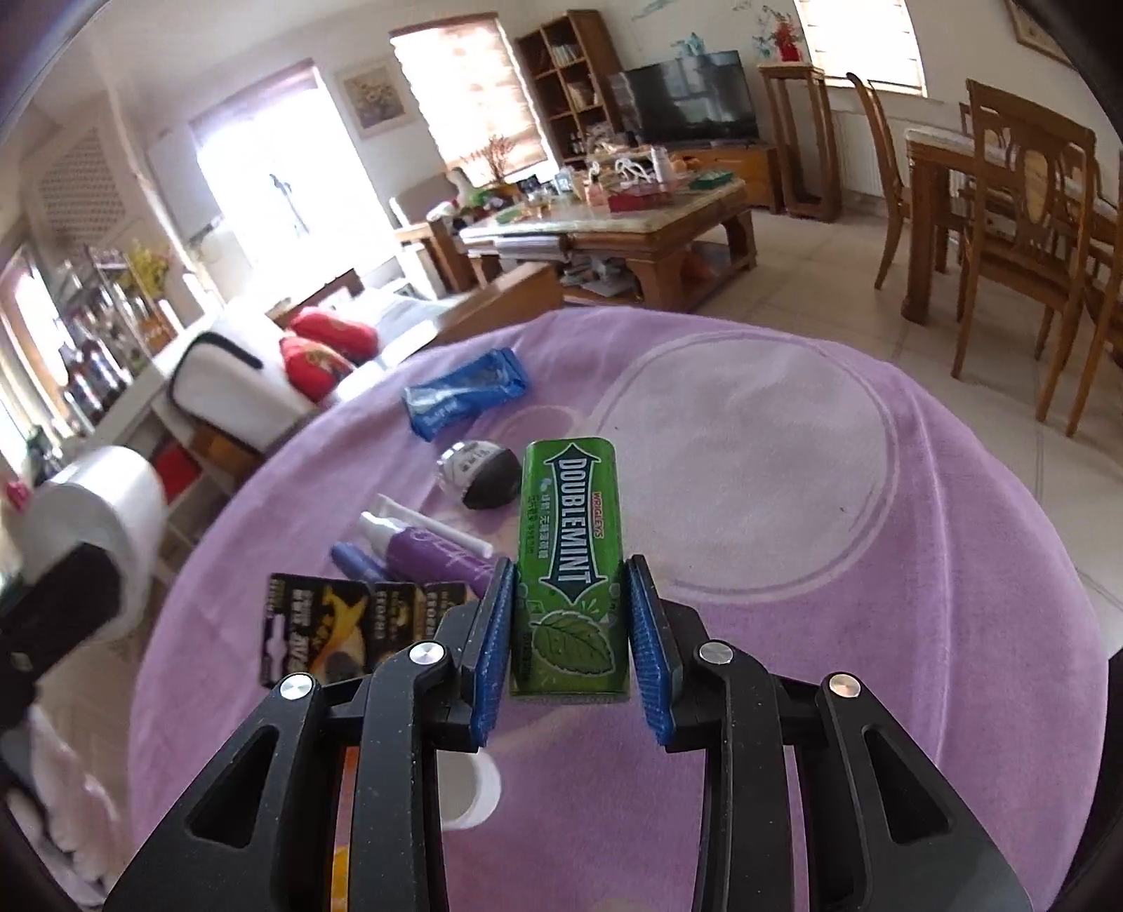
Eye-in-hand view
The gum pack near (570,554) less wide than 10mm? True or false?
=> false
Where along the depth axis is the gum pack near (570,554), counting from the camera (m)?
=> 0.110
